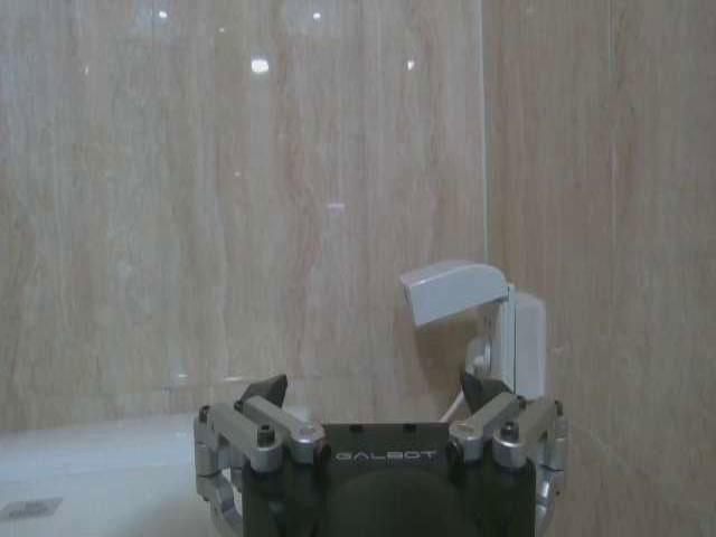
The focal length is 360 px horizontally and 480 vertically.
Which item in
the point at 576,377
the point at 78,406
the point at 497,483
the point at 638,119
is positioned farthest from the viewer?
the point at 78,406

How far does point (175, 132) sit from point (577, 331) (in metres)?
0.490

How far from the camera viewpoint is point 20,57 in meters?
0.444

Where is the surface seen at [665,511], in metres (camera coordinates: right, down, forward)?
(0.218, 0.127, 0.259)

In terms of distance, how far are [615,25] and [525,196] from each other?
0.168m

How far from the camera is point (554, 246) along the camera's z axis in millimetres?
377

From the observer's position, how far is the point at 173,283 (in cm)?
44.2

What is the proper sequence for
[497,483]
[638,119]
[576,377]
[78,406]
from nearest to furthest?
[497,483], [638,119], [576,377], [78,406]

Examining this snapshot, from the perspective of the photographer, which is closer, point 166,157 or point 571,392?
point 571,392

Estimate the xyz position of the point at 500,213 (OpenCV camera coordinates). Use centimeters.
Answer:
(18.4, -6.3, 48.0)

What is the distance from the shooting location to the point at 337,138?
466mm

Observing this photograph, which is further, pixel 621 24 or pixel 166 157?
pixel 166 157

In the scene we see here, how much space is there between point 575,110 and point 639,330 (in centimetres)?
16.1

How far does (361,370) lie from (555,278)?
0.776 feet

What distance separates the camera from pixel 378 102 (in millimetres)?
472

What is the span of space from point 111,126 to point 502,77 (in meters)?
0.504

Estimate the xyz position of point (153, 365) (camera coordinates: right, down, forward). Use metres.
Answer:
(-0.253, 0.080, 0.434)

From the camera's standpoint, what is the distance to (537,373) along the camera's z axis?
1.331 feet

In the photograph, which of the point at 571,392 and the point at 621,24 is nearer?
the point at 621,24

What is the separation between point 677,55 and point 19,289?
67.6cm

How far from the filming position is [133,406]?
17.55 inches

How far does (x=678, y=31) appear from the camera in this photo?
0.766 feet

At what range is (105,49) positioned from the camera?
0.453 metres
